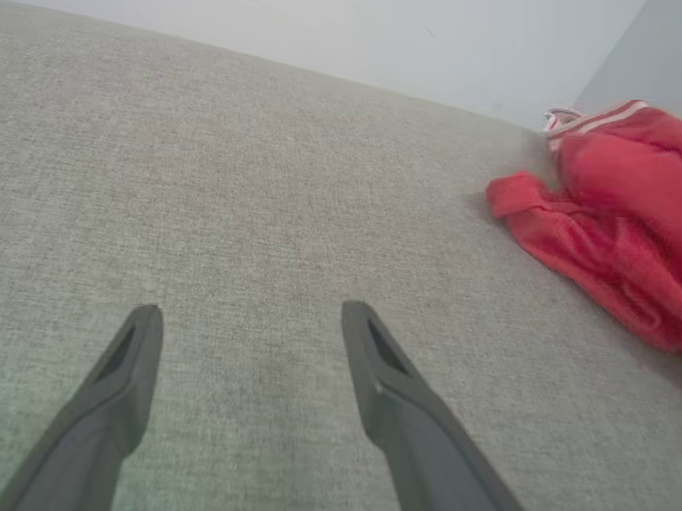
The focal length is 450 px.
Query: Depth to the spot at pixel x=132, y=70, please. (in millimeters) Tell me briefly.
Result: Roughly 242 mm.
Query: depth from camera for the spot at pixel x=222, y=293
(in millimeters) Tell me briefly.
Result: Looks like 153 mm.
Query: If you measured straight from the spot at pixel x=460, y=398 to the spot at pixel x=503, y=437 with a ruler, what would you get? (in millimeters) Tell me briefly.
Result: About 17 mm.
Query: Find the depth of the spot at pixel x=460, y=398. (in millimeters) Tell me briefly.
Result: Roughly 163 mm from the viewpoint.
